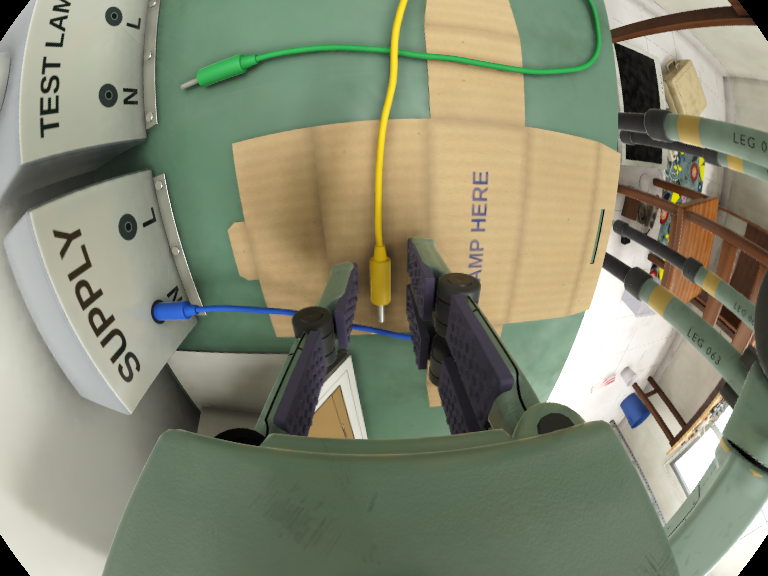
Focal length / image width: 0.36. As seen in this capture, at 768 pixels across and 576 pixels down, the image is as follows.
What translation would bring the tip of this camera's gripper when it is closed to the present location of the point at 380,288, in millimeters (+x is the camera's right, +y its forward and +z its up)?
(-2, 29, 2)

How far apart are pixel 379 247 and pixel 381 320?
5.0cm

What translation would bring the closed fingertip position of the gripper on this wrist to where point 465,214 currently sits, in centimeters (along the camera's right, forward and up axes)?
(4.8, 2.0, 4.5)

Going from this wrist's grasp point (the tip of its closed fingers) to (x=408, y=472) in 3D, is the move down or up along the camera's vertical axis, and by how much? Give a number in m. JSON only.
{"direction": "down", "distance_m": 0.022}

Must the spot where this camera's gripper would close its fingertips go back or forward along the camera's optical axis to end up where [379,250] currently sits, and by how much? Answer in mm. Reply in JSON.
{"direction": "forward", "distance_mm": 21}

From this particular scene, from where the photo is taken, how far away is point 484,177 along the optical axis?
0.458 feet

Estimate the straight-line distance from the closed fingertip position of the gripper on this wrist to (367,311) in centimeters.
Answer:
5.3

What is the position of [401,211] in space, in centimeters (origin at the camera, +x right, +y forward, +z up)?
(1.0, 15.0, 4.3)

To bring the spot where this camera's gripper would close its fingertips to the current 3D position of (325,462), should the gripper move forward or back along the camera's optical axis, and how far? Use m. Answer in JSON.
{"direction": "back", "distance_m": 0.097}

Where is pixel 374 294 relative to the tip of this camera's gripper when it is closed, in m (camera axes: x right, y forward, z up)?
(-0.005, 0.032, -0.001)

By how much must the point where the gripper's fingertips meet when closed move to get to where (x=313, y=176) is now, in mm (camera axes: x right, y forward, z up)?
(-38, 8, 64)

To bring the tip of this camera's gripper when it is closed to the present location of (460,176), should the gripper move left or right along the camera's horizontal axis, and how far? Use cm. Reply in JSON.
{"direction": "right", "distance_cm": 4.3}

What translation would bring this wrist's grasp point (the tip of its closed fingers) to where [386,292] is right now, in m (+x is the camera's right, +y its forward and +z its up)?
(0.002, 0.031, 0.000)

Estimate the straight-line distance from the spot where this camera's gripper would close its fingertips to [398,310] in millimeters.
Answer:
53

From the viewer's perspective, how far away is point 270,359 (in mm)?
200

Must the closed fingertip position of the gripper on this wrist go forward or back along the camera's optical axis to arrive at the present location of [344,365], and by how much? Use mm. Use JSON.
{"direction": "forward", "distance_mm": 59}

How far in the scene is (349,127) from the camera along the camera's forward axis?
126 mm

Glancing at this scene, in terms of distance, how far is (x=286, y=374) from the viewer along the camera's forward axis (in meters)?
0.07

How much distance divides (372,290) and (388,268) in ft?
0.06
